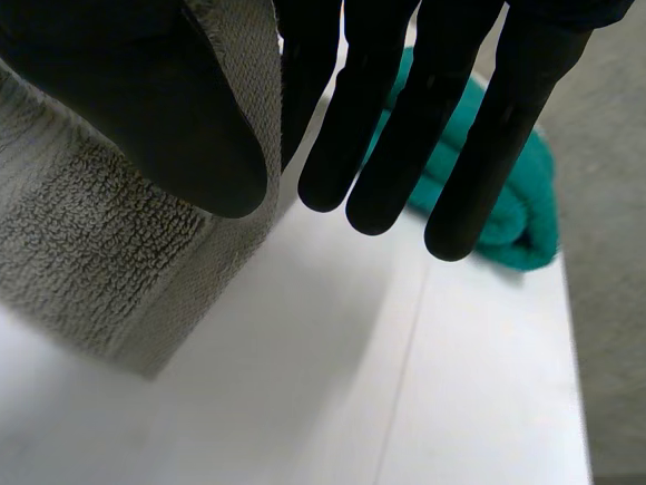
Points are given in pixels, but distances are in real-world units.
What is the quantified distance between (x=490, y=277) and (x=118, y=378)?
24.8 centimetres

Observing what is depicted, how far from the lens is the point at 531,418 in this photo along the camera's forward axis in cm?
24.8

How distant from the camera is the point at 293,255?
0.232 m

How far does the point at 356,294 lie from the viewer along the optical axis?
237 millimetres

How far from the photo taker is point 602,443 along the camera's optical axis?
3.293 ft

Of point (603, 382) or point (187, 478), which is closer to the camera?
point (187, 478)

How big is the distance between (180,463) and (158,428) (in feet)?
0.047

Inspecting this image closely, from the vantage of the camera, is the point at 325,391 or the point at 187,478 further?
the point at 325,391

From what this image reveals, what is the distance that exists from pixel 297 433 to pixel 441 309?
4.94 inches

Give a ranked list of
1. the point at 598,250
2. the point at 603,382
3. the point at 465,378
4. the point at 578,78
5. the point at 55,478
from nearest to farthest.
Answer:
the point at 55,478
the point at 465,378
the point at 578,78
the point at 598,250
the point at 603,382

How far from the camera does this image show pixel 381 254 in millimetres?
267

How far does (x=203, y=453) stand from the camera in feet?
0.509

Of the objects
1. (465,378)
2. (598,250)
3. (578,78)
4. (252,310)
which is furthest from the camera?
(598,250)

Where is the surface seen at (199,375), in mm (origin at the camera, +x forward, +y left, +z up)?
(171, 48, -52)

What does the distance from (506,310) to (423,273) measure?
2.73 inches

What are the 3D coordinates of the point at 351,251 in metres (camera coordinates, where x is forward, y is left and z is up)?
(0.255, -0.016, -0.005)

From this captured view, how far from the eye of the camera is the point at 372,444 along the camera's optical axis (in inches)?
7.45

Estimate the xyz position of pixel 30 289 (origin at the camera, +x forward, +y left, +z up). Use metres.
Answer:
(0.157, 0.107, -0.017)

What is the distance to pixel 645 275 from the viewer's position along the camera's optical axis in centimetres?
73.0

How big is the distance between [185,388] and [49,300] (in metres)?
0.059

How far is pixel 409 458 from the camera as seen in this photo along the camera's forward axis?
0.194 meters

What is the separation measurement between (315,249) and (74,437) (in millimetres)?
142

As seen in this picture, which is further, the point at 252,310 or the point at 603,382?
the point at 603,382
